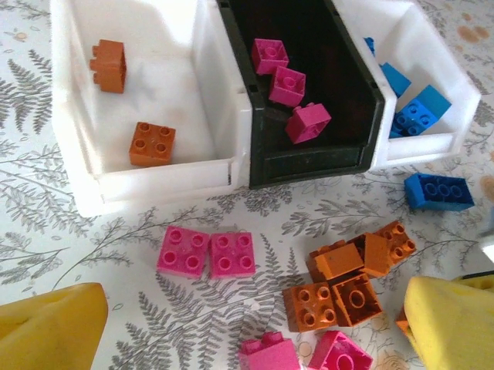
Query: Pulling a blind down over this picture from the top, which disappears first: the tipped orange brick @ (109,65) or the lone blue brick @ (439,192)?
Result: the tipped orange brick
Query: Would it be wrong to say the lone blue brick @ (439,192) is in the left half of the picture?
Result: yes
Query: If paint floods the photo upward from the bottom, does the tipped orange brick @ (109,65) stay clear of it longer than the lone blue brick @ (439,192)?
Result: yes
Query: After trading the spots of the lone blue brick @ (439,192) and the tipped orange brick @ (109,65), which way would the lone blue brick @ (439,192) have moved in the picture, left or right?
Result: left
Query: Facing the same way as the lens, would the flat orange brick @ (152,143) be off to your left or right?
Result: left
Query: A gripper heading camera-left to come level with the flat orange brick @ (152,143) halts here. Which error is this, overshot or stopped short?
Result: stopped short
